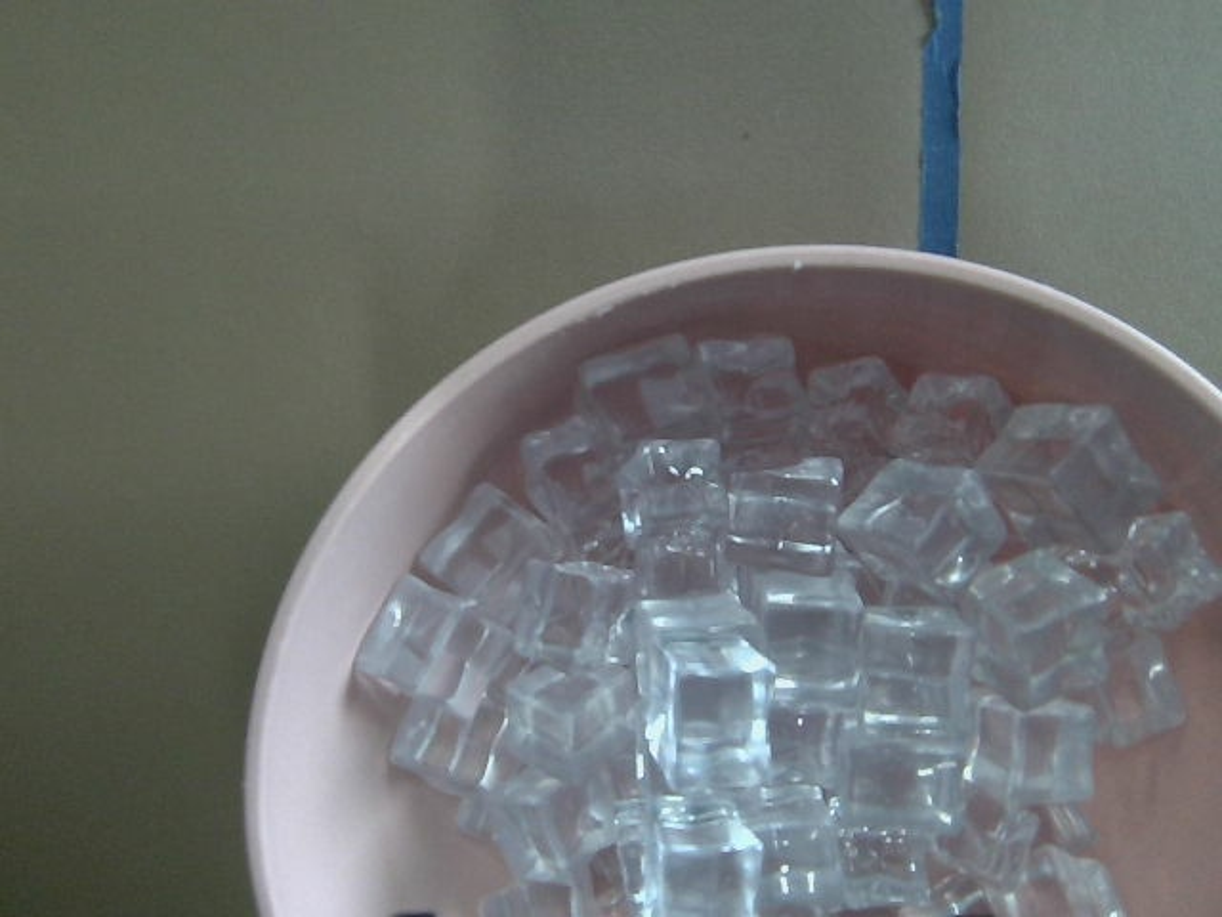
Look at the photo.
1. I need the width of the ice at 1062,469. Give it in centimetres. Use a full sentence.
The ice at 1062,469 is approximately 2.7 centimetres in width.
